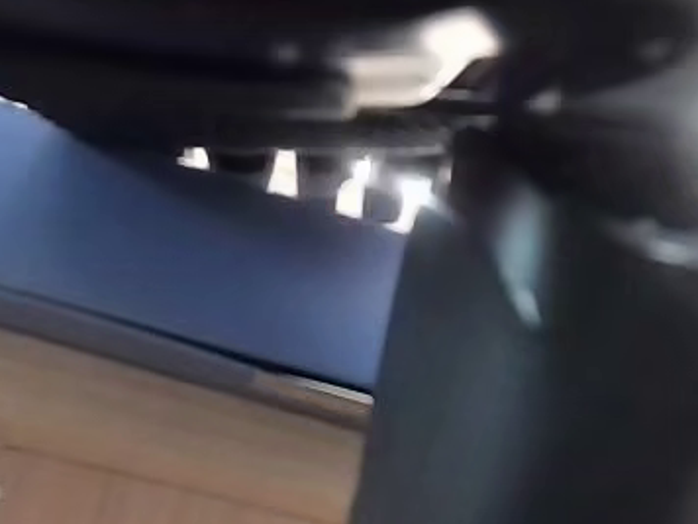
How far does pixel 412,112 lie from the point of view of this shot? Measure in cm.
about 6.4 centimetres
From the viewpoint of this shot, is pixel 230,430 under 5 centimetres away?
no
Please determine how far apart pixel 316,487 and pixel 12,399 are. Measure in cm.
about 5.2 centimetres
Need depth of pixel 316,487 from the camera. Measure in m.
about 0.100 metres
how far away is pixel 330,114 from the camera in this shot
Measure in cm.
about 5.9 centimetres
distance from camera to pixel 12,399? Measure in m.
about 0.091 metres
